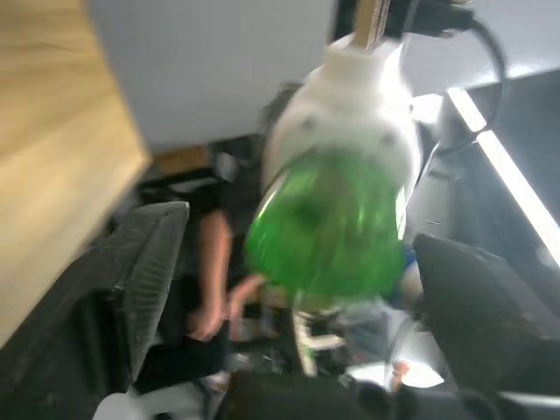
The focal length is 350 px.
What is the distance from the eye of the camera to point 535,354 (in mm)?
68

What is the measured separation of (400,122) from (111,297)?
10.1cm

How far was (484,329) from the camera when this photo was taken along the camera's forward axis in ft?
0.260

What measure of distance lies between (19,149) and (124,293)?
0.321 meters

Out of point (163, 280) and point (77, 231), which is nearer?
point (163, 280)

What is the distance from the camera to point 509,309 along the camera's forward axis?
74 millimetres

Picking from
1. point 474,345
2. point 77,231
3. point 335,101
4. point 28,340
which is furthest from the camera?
point 77,231

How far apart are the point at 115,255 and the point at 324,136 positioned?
0.074 m

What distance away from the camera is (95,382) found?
6.8 centimetres

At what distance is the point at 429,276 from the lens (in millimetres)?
100

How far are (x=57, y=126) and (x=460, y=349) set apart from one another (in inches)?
16.12

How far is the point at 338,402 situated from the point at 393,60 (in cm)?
10.9

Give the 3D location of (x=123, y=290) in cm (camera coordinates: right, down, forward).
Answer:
(-2.9, 1.5, 6.4)

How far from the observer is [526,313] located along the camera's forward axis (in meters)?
0.072

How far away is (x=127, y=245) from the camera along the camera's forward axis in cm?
7.1

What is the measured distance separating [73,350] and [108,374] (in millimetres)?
11

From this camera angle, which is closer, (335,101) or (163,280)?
(163,280)

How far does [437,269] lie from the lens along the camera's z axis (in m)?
0.095

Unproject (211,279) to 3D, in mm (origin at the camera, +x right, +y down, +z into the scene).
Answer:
(-173, 180, 887)

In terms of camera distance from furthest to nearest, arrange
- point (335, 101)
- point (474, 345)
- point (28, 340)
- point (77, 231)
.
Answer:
point (77, 231) → point (335, 101) → point (474, 345) → point (28, 340)

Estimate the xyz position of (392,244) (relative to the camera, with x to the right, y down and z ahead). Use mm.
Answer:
(32, 10, 96)

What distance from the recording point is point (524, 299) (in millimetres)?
75
